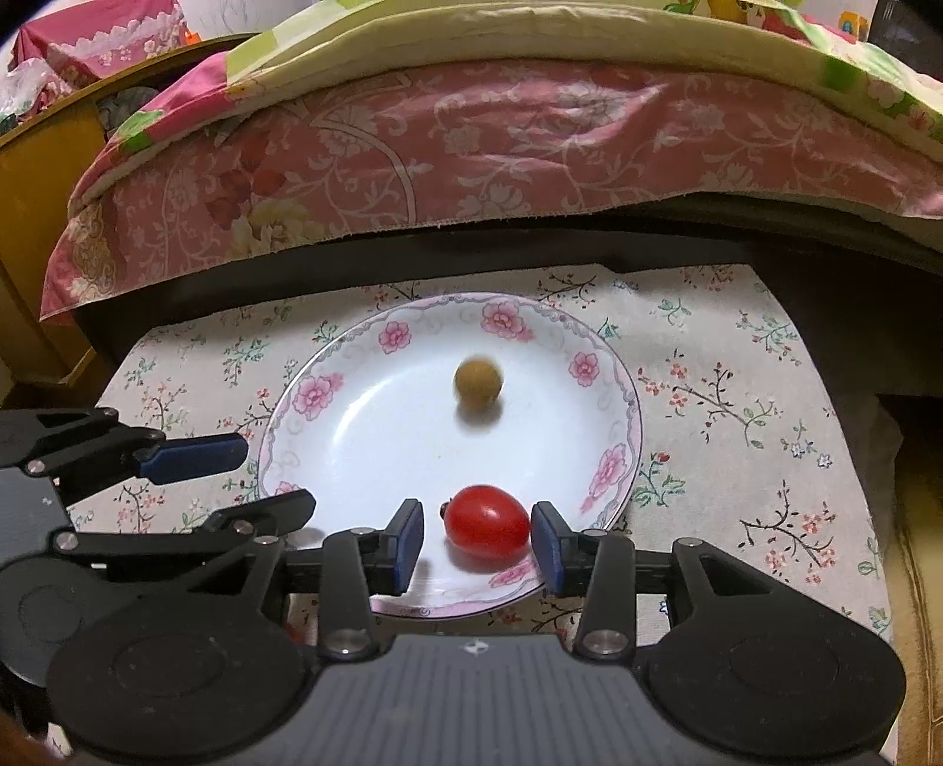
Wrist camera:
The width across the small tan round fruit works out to 24 mm.
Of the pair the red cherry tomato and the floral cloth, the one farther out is the floral cloth.
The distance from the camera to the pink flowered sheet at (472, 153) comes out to 243 mm.
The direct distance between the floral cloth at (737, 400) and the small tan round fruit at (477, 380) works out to 144 mm.
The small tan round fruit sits 217 mm from the camera.
